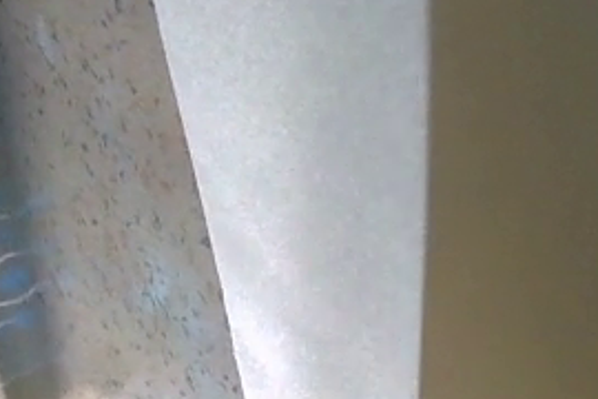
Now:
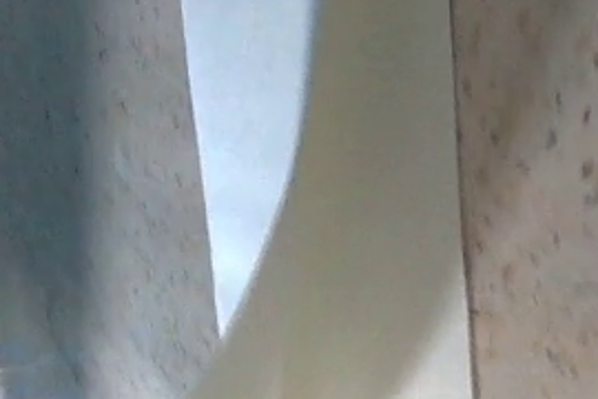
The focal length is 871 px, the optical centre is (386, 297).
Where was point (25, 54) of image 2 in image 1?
out of view
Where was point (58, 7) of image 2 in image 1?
out of view
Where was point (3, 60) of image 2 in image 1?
out of view
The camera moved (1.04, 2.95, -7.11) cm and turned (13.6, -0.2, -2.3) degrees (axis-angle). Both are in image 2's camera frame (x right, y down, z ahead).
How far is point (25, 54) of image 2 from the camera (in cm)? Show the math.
In image 1: out of view, so can't triangulate
Depth by eye ≈ 32.0 cm
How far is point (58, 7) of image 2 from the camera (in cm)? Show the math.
In image 1: out of view, so can't triangulate
Depth by eye ≈ 28.4 cm
